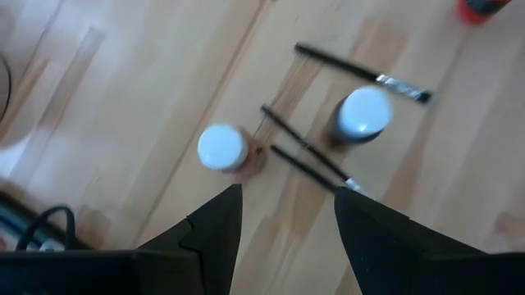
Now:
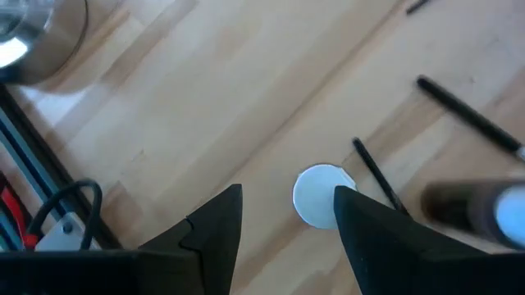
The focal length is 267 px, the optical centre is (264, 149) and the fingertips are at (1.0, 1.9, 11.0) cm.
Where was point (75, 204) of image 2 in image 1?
[49, 233]
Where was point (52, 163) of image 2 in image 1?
[18, 208]
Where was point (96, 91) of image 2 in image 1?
[37, 135]
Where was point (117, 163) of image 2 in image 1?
[77, 188]
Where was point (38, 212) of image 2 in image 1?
[17, 248]
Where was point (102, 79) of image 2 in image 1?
[40, 123]
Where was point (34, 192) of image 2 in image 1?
[8, 235]
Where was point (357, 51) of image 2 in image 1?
[246, 36]
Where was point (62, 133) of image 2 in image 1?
[18, 181]
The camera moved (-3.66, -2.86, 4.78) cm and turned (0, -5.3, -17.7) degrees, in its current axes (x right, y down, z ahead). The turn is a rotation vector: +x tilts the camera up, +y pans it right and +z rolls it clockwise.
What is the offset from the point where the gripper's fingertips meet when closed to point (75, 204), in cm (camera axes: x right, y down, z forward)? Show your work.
Match in image 1: (49, 233)
Lens distortion: small
Corrected for the turn = (49, 233) rotated by (0, 5.3, 17.7) degrees = (73, 166)
Parallax in y = 166 - 204 = -38 px
Pixels from centre = 166 - 149 = 17 px
Depth = (focal length * move down - pixels from centre * move ahead) / parallax = (267 * (-2.86) - 17 * 4.78) / (-38) = (-763.62 - 81.26) / (-38) = -844.88 / (-38) = 22.2 cm
Right of the camera ≈ -16.0 cm
Down from the camera ≈ 4.6 cm
Offset = (right, down, depth) - fingertips = (-16.0, 4.6, 22.2) - (1.0, 1.9, 11.0) = (-17.0, 2.7, 11.2) cm
Between the fingers? no
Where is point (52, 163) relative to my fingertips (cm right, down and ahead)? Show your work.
Match in image 1: (18, 208)
Lens distortion: small
Corrected for the turn = (18, 208) rotated by (0, 5.3, 17.7) degrees = (54, 135)
Parallax in y = 135 - 163 = -28 px
Pixels from centre = 135 - 149 = -14 px
Depth = (focal length * move down - pixels from centre * move ahead) / parallax = (267 * (-2.86) - (-14) * 4.78) / (-28) = (-763.62 - (-66.92)) / (-28) = -696.7 / (-28) = 24.9 cm
Right of the camera ≈ -20.1 cm
Down from the camera ≈ 1.3 cm
Offset = (right, down, depth) - fingertips = (-20.1, 1.3, 24.9) - (1.0, 1.9, 11.0) = (-21.1, -0.6, 13.9) cm
Between the fingers? no
